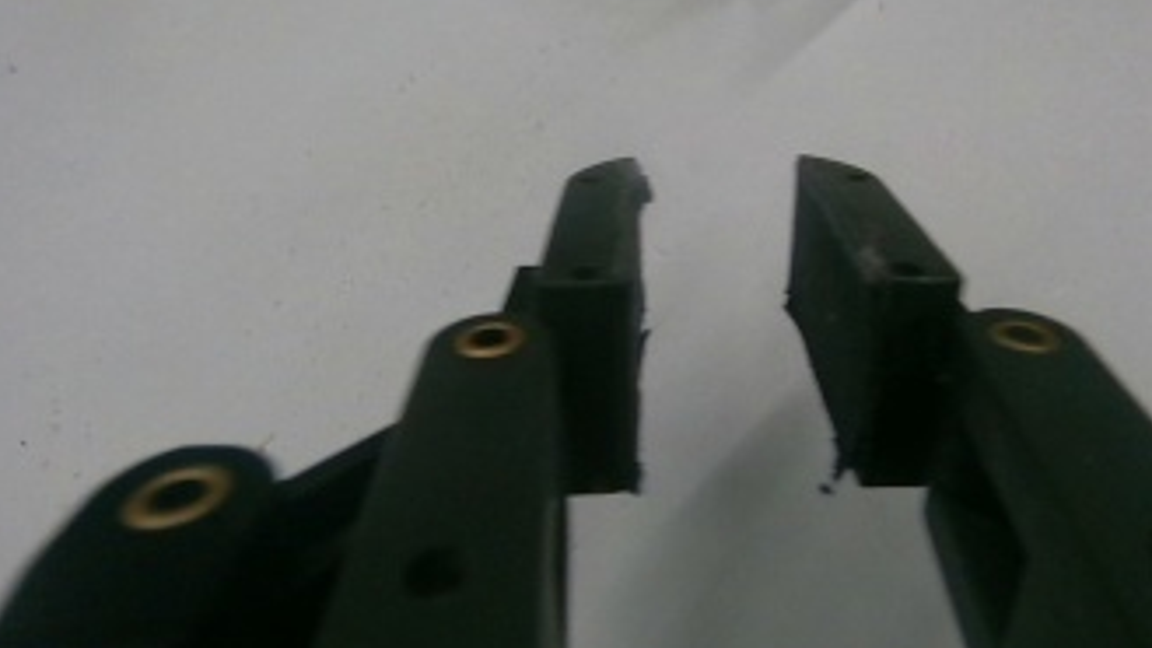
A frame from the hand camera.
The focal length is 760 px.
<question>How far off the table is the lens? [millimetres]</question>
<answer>about 118 millimetres</answer>
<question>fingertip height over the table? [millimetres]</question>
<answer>about 32 millimetres</answer>
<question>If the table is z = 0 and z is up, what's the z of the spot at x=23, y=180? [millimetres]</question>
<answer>about 0 millimetres</answer>
